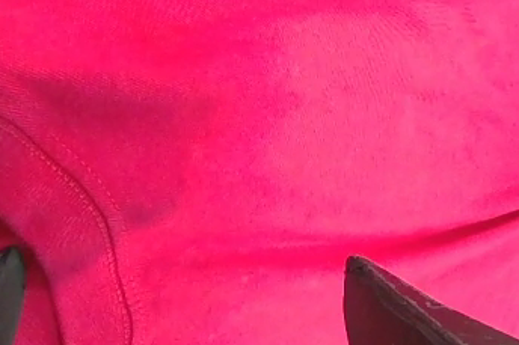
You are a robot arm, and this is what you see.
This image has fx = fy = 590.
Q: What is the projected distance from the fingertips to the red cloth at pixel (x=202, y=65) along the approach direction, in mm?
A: 60 mm
